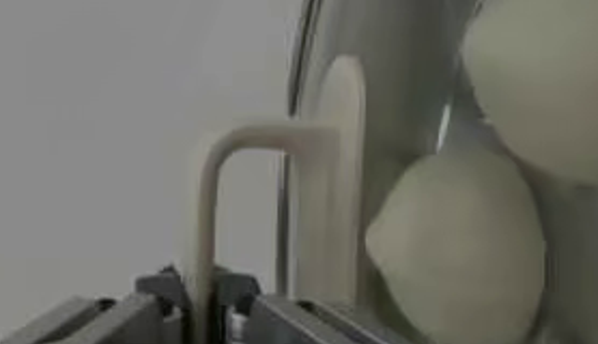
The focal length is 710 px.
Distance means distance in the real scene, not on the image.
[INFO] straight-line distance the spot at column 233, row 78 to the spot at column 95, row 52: 11 cm
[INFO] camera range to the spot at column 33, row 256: 52 cm
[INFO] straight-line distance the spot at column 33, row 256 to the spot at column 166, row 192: 11 cm
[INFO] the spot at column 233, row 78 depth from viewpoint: 54 cm
